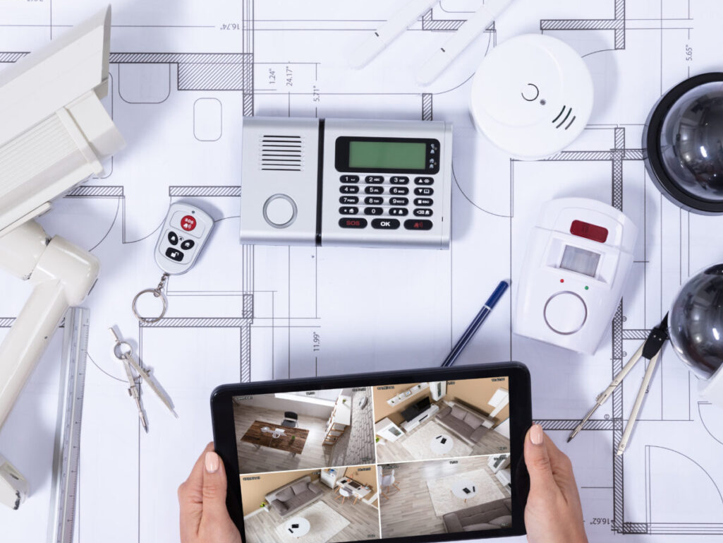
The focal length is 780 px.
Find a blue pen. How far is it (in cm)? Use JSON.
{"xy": [476, 325], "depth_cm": 62.3}
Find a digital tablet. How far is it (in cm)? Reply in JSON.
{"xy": [374, 457], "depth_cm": 58.2}
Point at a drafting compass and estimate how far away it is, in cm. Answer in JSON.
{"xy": [651, 369], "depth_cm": 61.7}
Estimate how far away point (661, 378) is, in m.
0.64
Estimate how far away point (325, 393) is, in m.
0.58
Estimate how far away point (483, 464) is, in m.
0.58
